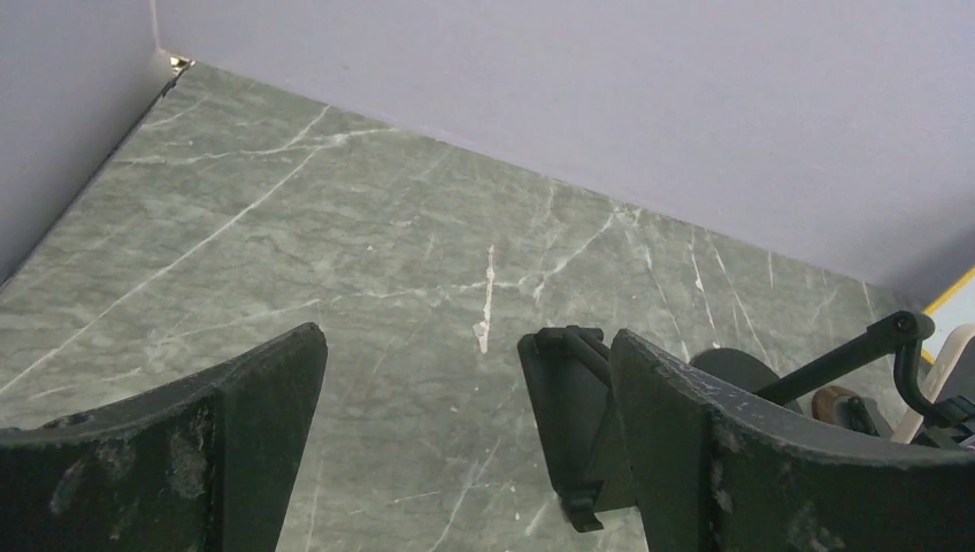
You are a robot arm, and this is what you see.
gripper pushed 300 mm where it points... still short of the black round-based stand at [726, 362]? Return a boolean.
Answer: False
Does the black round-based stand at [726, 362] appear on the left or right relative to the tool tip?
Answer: The answer is right.
